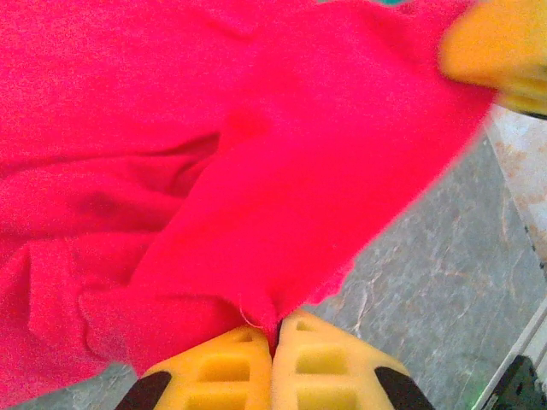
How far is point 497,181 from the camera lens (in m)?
0.439

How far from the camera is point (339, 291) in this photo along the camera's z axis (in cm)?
26.7

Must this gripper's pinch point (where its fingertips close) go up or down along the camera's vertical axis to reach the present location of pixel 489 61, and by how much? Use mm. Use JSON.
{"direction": "up", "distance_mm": 79}

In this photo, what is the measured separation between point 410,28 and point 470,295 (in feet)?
1.084

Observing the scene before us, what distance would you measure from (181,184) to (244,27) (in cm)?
13.8

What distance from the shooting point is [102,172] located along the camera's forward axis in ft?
0.577

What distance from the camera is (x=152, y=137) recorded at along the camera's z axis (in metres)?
0.201

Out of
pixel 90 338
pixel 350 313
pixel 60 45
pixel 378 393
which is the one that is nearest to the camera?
pixel 378 393

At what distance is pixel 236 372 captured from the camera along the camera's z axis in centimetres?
7.1

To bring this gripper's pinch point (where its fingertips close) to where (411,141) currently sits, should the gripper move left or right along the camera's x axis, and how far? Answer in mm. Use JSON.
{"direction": "right", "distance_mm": 48}

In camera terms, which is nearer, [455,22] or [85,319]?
[455,22]

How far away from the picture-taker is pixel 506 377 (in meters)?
0.361

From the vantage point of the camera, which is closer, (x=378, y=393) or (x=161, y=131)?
(x=378, y=393)

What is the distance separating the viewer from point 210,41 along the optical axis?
24.0cm

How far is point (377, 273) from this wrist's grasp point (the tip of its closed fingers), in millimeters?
221

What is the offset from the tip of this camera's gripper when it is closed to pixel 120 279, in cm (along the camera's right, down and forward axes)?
(-7.3, 0.1, 6.8)

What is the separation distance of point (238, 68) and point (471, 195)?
0.317m

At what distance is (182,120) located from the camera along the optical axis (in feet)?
0.701

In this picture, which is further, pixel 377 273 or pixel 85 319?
pixel 377 273

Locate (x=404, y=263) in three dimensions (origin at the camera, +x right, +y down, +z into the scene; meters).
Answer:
(0.127, 0.054, 0.313)

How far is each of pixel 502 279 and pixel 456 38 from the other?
386 millimetres

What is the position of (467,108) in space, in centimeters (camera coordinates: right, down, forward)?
(6.9, -3.4, 11.6)

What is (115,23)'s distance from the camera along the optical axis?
20.9 centimetres

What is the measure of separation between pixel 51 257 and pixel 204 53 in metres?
0.164

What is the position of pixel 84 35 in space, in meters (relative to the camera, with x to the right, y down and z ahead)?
(-0.111, -0.102, 0.199)

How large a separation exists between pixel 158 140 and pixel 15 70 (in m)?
0.079

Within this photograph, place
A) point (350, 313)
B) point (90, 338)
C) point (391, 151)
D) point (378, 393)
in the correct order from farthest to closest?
point (350, 313) → point (90, 338) → point (391, 151) → point (378, 393)
